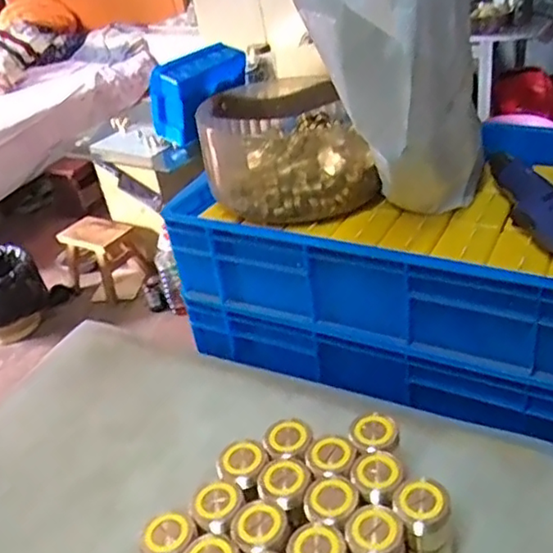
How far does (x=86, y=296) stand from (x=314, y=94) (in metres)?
1.92

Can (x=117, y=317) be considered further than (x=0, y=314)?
Yes

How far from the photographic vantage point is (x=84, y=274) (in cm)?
259.6

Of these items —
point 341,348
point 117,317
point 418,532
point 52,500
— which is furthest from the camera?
point 117,317

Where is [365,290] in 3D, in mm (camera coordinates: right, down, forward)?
(89, 14, 613)

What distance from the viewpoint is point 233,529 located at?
0.47 metres

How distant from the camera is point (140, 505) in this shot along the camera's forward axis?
580mm

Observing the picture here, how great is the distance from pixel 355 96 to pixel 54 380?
47.9 cm

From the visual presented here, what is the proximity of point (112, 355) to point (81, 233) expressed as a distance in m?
1.69

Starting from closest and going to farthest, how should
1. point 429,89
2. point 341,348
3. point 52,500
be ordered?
point 429,89 → point 52,500 → point 341,348

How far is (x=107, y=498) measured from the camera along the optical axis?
591mm

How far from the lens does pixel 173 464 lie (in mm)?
614

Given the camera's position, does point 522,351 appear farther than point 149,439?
No

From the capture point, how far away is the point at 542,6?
1964 mm

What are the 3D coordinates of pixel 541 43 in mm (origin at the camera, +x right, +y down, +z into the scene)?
(952, -837, 2145)

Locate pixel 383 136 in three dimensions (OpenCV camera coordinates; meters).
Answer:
(0.091, -0.120, 0.522)

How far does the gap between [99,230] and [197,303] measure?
1.71 metres

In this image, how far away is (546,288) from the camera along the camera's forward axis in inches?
20.12

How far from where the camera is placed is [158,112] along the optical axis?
6.873 feet

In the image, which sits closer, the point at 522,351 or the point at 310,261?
the point at 522,351

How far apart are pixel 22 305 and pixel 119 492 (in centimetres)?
181.1

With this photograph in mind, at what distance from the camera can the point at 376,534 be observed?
44.4cm

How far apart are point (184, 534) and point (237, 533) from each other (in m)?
0.04
